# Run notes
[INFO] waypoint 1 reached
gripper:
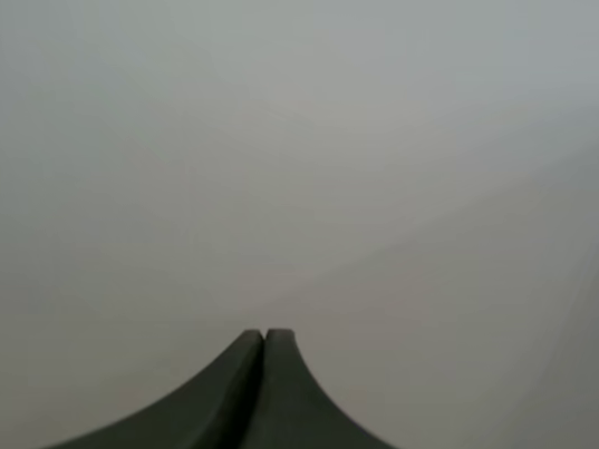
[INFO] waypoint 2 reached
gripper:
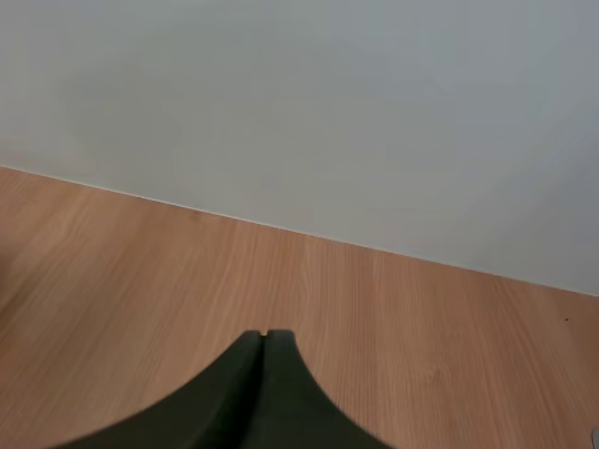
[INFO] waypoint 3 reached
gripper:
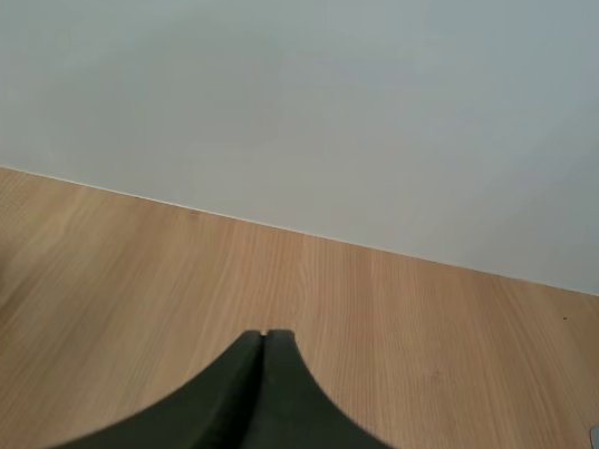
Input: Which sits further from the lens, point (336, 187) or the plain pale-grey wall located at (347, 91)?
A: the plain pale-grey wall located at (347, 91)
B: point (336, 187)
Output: B: point (336, 187)
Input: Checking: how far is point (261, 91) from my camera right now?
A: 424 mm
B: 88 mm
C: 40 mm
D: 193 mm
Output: A: 424 mm
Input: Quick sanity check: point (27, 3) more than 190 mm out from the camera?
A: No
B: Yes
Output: B: Yes
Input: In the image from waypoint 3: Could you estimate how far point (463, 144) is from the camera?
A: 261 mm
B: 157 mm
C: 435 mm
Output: C: 435 mm
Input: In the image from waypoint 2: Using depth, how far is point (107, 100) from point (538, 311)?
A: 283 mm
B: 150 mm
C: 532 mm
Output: C: 532 mm
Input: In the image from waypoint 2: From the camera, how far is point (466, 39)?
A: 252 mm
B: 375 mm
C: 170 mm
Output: B: 375 mm
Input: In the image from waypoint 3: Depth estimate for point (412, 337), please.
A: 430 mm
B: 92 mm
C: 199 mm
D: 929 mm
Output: A: 430 mm
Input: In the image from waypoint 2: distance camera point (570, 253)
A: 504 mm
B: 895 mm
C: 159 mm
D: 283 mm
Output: A: 504 mm
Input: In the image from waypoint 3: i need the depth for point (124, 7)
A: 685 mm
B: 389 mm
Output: B: 389 mm
